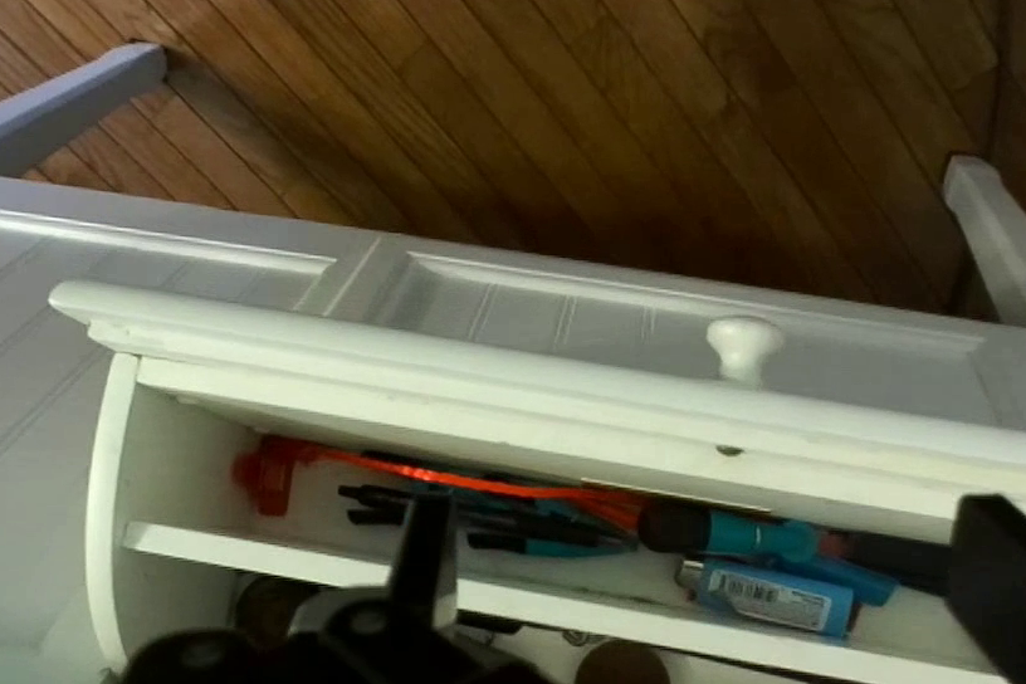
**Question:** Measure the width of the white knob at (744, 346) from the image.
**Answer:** 2.3 cm.

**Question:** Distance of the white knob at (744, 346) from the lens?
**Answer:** 33.8 cm.

